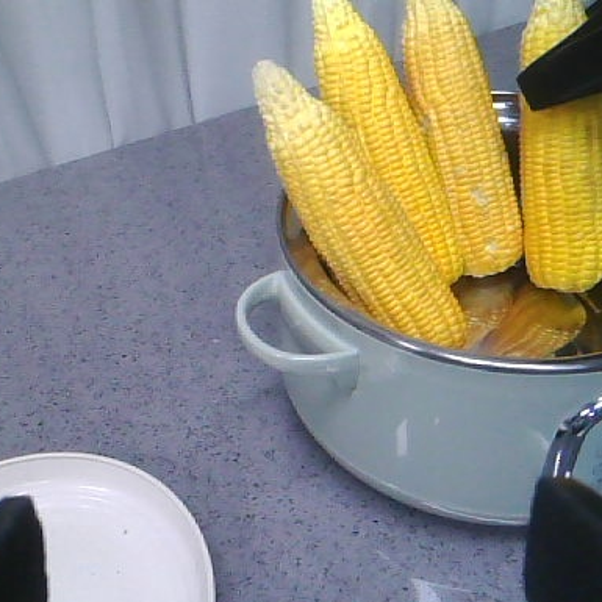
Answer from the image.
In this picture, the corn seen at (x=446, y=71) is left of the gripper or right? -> right
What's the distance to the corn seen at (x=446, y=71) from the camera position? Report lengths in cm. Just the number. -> 43.1
